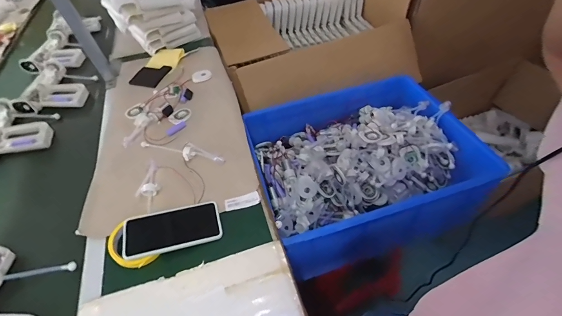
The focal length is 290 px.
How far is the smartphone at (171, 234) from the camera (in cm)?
53.2
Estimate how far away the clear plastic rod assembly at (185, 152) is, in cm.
66.0
